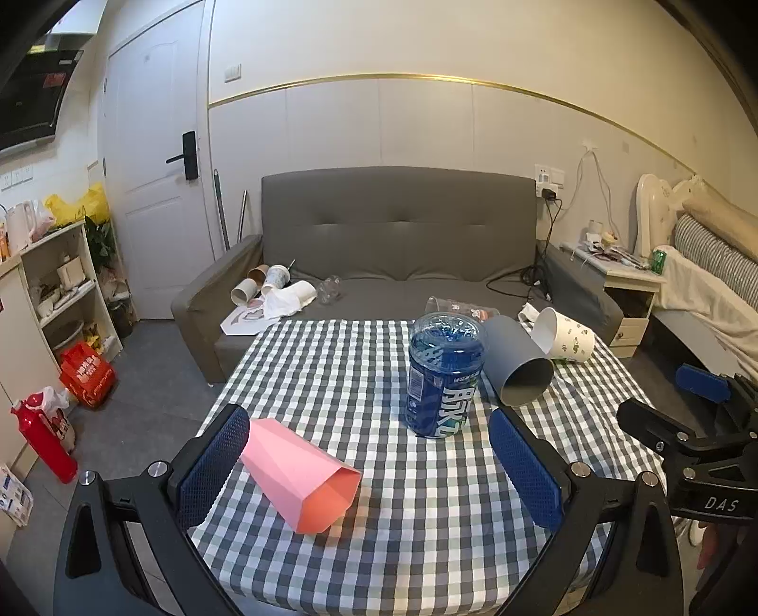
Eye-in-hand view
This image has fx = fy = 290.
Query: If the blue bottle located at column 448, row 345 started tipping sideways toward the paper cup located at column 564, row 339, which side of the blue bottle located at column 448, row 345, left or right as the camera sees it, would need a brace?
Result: right
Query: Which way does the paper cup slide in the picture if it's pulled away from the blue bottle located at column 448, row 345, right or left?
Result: right
